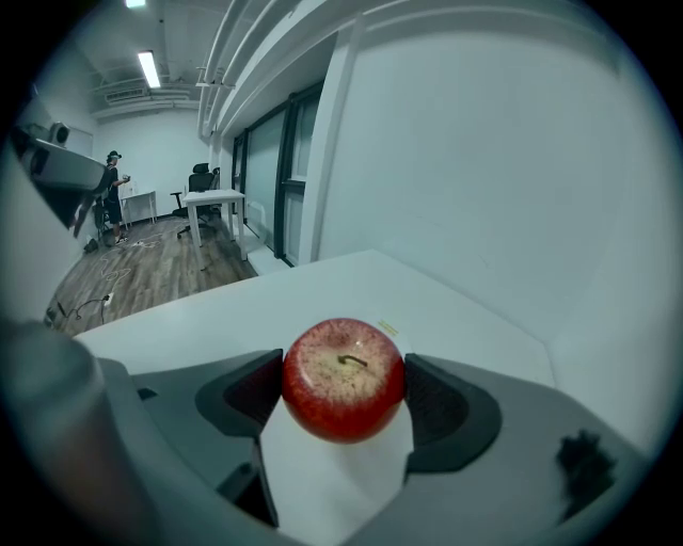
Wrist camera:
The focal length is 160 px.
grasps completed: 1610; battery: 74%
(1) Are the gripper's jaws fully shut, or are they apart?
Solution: Apart, around an object
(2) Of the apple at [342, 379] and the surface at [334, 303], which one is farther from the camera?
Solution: The surface at [334, 303].
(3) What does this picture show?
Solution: A gripper holds a red apple above a white table, with a person, a desk and an office chair in the background of a room with a wooden floor.
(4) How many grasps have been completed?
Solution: 1610 grasps
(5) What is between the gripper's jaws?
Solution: A red apple
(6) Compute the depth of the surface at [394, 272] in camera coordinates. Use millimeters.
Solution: About 417 millimetres.
